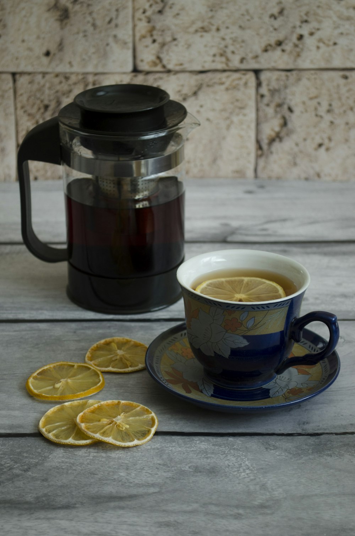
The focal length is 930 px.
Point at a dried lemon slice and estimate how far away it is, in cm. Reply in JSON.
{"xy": [242, 289], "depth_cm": 65.2}
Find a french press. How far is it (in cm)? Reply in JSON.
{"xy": [116, 195], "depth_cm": 73.9}
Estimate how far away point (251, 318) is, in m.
0.610
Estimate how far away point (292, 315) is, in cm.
62.7
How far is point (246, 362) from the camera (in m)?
0.624
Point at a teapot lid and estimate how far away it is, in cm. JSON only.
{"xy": [123, 110], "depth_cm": 69.7}
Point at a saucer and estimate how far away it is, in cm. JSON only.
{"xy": [218, 398], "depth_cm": 62.9}
